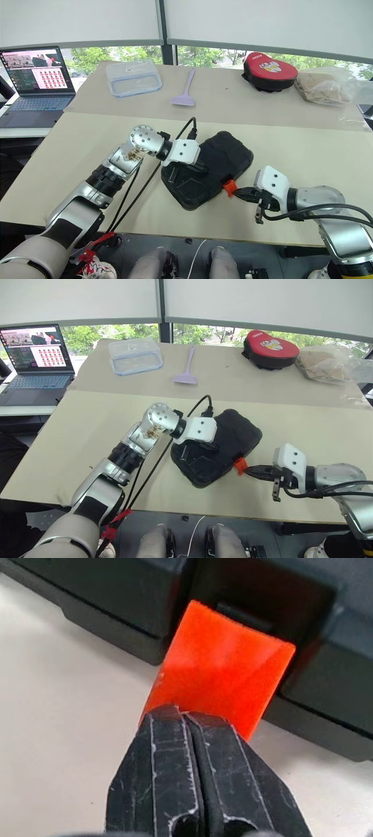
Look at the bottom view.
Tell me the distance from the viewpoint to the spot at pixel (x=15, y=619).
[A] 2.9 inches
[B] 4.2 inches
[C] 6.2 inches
[C]

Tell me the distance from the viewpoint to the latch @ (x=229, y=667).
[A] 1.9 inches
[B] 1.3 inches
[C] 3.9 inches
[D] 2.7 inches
[C]

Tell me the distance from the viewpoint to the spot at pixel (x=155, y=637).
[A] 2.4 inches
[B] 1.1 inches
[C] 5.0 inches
[C]

